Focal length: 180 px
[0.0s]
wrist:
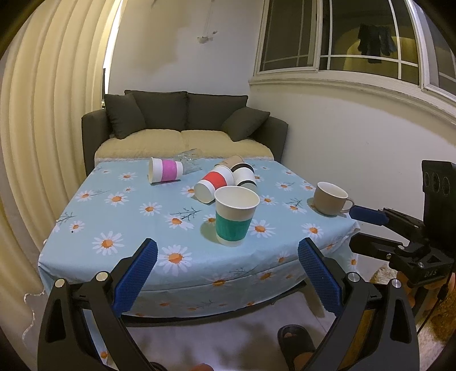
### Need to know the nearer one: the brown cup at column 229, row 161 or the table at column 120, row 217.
table

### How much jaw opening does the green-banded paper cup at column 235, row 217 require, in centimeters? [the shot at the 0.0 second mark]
6.1

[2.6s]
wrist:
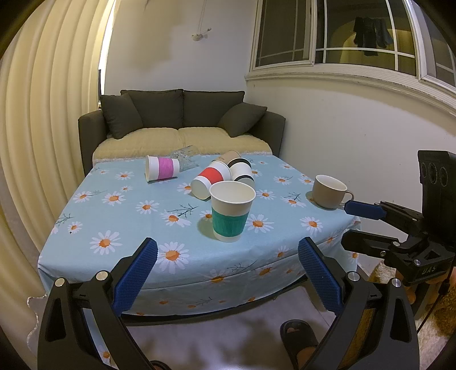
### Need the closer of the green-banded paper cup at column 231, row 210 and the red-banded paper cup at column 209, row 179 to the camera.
green-banded paper cup

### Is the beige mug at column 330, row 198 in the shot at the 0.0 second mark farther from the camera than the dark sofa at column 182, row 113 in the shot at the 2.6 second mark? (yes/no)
No

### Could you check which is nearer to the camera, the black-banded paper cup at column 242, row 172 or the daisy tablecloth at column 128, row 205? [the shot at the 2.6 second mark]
daisy tablecloth

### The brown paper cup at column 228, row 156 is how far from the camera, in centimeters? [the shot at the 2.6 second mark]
54.1

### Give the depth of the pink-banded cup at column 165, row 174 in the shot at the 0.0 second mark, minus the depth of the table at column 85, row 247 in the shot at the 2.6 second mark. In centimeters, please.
23.4

